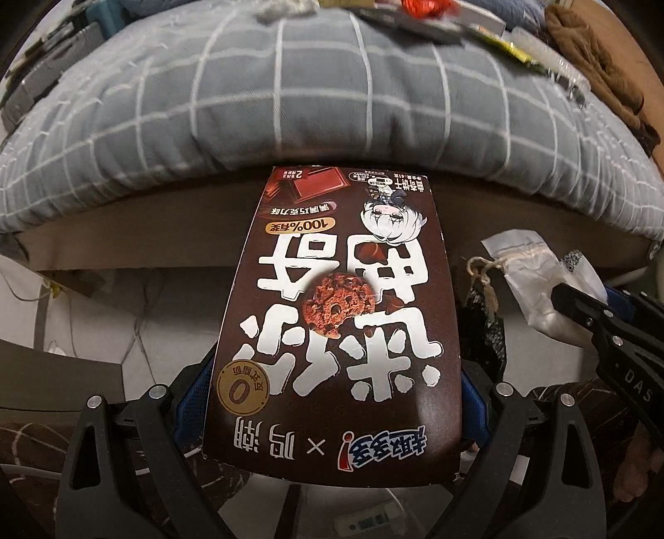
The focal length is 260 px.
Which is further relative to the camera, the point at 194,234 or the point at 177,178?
the point at 194,234

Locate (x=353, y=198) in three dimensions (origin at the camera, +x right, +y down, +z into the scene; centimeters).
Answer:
(1.2, -3.7, 12.4)

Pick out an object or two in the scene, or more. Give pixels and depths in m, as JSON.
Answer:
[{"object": "dark brown cookie box", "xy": [336, 314], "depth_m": 0.093}, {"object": "white bag", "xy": [535, 282], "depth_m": 0.130}]

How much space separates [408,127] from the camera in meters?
0.121

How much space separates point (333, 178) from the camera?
13.3 cm

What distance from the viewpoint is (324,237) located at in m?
0.112

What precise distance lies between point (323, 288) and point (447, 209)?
0.573 ft

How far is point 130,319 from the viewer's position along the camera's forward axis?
0.541 meters

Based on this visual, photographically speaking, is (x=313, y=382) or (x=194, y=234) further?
(x=194, y=234)

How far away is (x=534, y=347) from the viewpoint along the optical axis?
0.546 metres

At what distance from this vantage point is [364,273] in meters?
0.102

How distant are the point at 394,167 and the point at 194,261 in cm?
28.6

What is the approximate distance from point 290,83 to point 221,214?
0.466ft

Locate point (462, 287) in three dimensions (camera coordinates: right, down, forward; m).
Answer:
(0.194, 0.022, 0.340)

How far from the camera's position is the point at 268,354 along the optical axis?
0.086 meters

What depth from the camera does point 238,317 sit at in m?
0.094

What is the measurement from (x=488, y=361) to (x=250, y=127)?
0.398 metres

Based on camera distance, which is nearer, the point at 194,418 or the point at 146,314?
the point at 194,418
